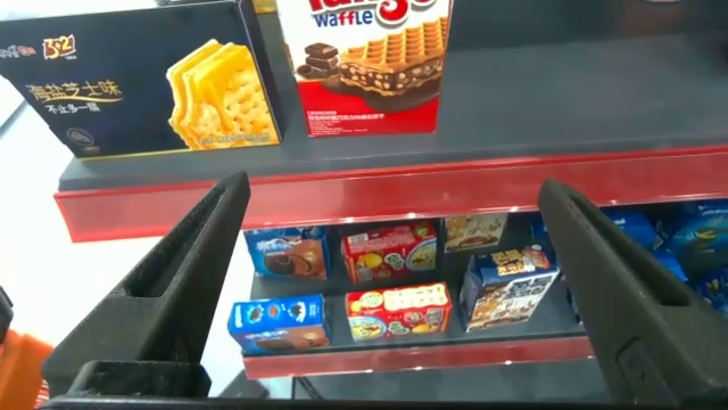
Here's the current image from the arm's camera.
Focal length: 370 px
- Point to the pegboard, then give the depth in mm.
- No pegboard in this image.
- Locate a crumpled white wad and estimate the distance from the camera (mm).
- No crumpled white wad visible.
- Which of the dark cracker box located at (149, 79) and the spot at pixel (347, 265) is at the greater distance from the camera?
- The spot at pixel (347, 265).
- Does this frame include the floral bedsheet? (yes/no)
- No.
